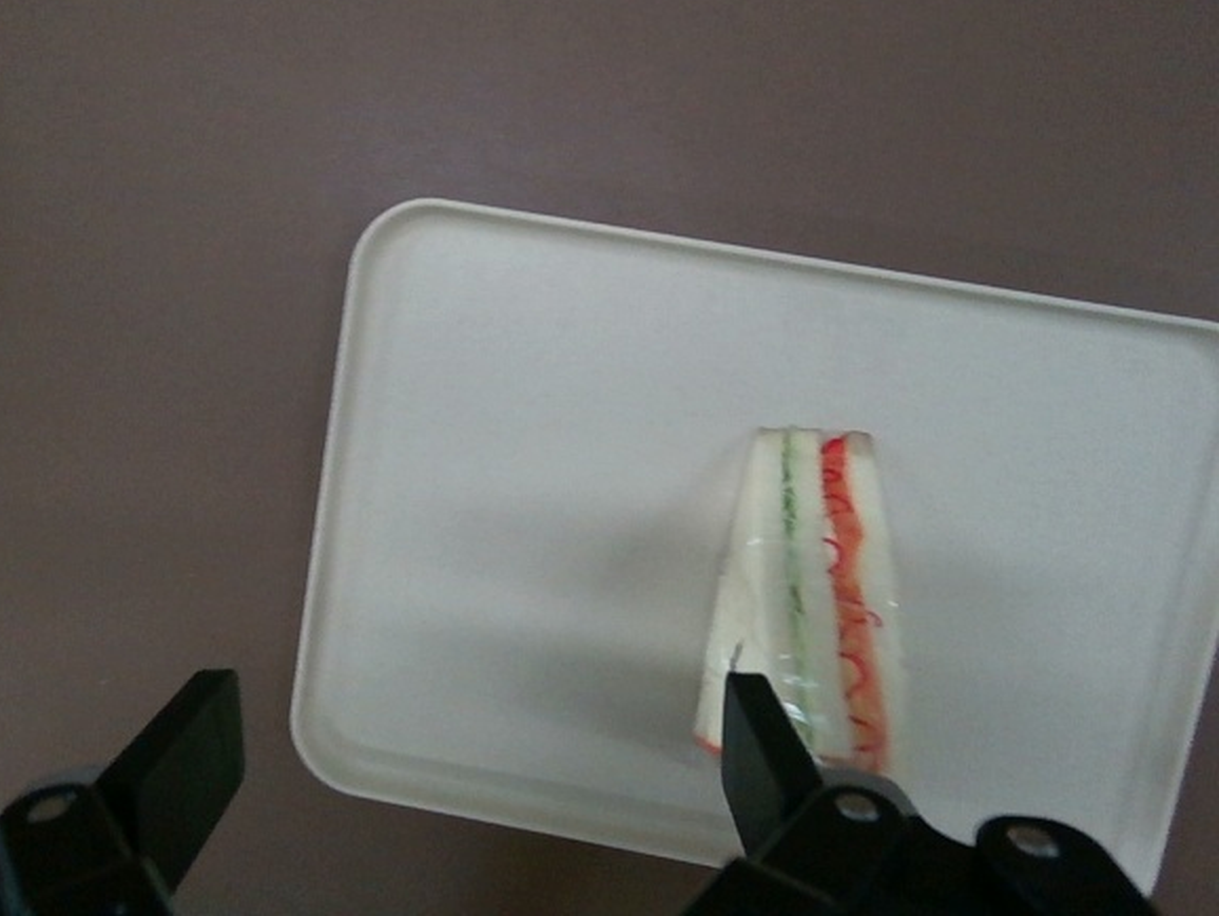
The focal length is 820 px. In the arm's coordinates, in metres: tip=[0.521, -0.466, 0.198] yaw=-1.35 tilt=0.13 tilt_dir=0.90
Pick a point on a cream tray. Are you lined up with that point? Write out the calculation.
Cream tray: at (524, 473)
Going straight down, the gripper lands at: (555, 510)
Error right in the image ~ -0.014 m
Error up in the image ~ 0.016 m
Image right, in the arm's axes = (cos(yaw), sin(yaw)) = (cos(-1.35), sin(-1.35)) = (0.219, -0.976)
Image up, in the arm's axes = (-sin(yaw), cos(yaw)) = (0.976, 0.219)
Move = error right * image right + error up * image up = -0.014 * (0.219, -0.976) + 0.016 * (0.976, 0.219) = (0.013, 0.017) m
Target = tip + move = (0.521, -0.466) + (0.013, 0.017) = (0.534, -0.449) m
Distance to move = sqrt(0.013**2 + 0.017**2) = 0.021 m
Lined up (within 0.02 m)? 0.021 >= 0.02, so no
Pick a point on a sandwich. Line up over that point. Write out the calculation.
Sandwich: at (819, 589)
Going straight down, the gripper lands at: (555, 510)
Error right in the image ~ 0.098 m
Error up in the image ~ -0.018 m
Image right, in the arm's axes = (cos(yaw), sin(yaw)) = (cos(-1.35), sin(-1.35)) = (0.219, -0.976)
Image up, in the arm's axes = (-sin(yaw), cos(yaw)) = (0.976, 0.219)
Move = error right * image right + error up * image up = 0.098 * (0.219, -0.976) + (-0.018) * (0.976, 0.219) = (0.004, -0.100) m
Target = tip + move = (0.521, -0.466) + (0.004, -0.100) = (0.525, -0.566) m
Distance to move = sqrt(0.004**2 + (-0.100)**2) = 0.100 m
Lined up before the move (within 0.02 m)? 0.100 >= 0.02, so no
